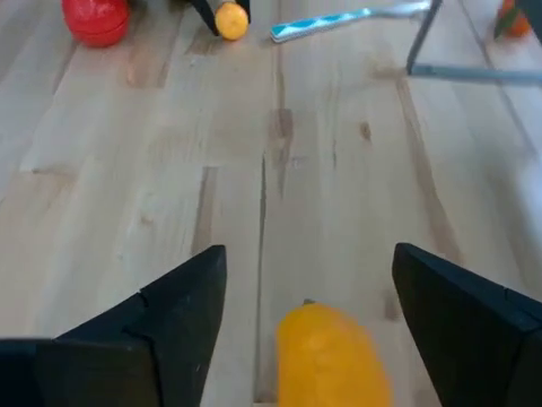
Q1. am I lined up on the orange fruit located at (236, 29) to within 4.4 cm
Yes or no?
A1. no

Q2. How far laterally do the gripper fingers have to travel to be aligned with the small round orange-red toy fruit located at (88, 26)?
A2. Roughly 17.9 cm to the left for the small round orange-red toy fruit located at (88, 26).

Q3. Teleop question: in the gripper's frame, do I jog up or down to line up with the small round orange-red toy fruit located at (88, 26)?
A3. In the tool frame, pointing straight at the small round orange-red toy fruit located at (88, 26) requires the gripper to move up.

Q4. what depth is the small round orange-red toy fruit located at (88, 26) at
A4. Its depth is about 31.3 cm.

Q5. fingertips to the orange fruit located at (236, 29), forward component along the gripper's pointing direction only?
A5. 28.0 cm more.

